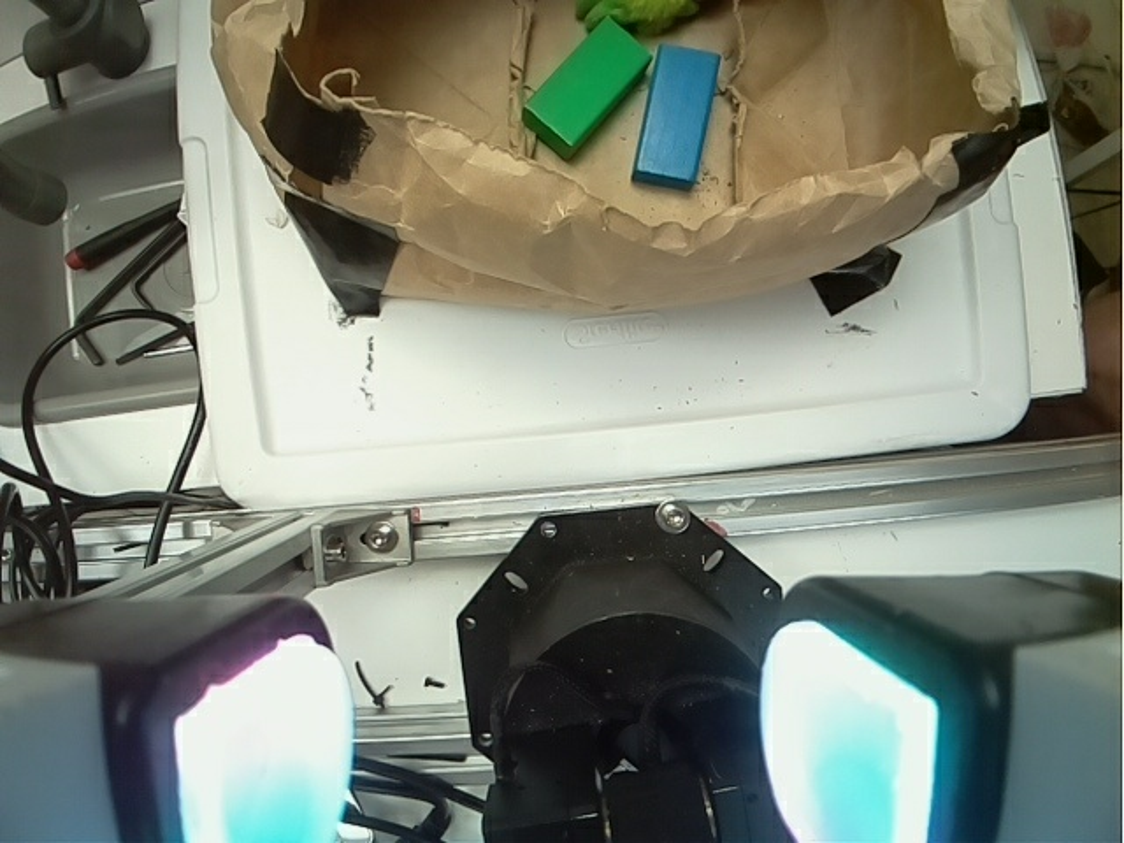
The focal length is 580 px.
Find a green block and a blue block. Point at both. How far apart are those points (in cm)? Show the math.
Green block: pixel (606, 65), depth: about 26.4 cm
Blue block: pixel (685, 78), depth: about 26.4 cm
Difference in the image plane: about 3.8 cm
Depth difference = 26.4 - 26.4 = 0.0 cm
Distance = sqrt(difference in the image plane^2 + depth difference^2) = sqrt(3.8^2 + 0.0^2) = 3.8 cm
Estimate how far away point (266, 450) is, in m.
0.269
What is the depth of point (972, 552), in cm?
27.3
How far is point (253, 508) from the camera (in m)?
0.267
